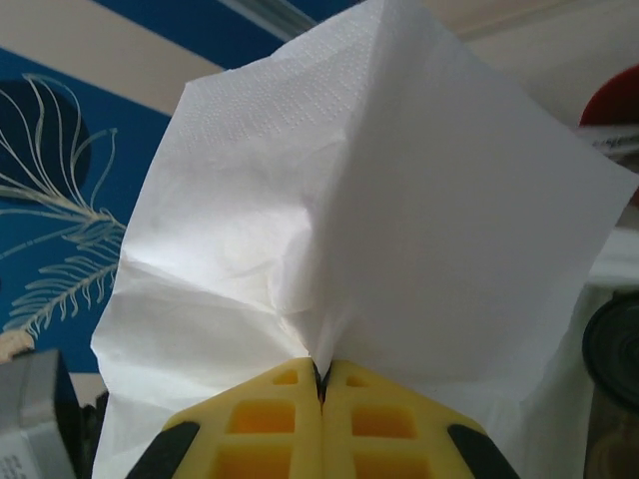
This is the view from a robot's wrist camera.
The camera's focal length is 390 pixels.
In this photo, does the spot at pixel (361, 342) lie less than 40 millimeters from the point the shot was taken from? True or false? False
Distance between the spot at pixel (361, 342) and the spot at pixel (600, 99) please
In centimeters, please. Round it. 35 centimeters
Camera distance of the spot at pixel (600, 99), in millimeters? 329 millimeters
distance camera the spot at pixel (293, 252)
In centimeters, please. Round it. 10 centimeters
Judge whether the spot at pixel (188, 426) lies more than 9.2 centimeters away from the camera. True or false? False
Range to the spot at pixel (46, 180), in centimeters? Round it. 52 centimeters
